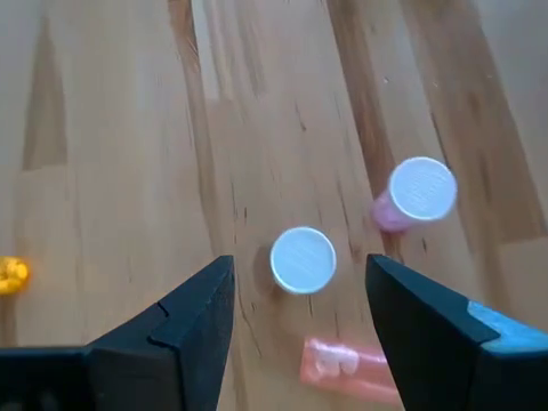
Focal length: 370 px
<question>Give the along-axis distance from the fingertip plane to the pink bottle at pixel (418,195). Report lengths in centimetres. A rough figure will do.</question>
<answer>4</answer>
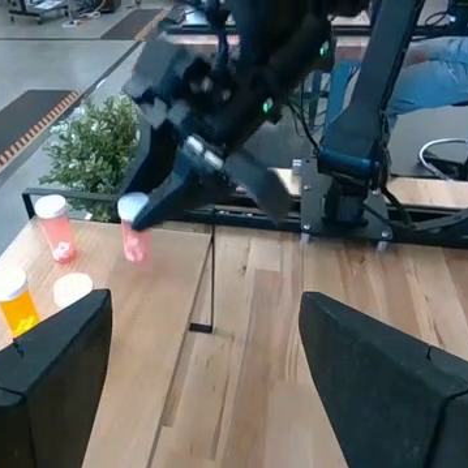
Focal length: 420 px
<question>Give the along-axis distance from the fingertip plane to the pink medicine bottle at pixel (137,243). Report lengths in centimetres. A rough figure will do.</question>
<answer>27</answer>
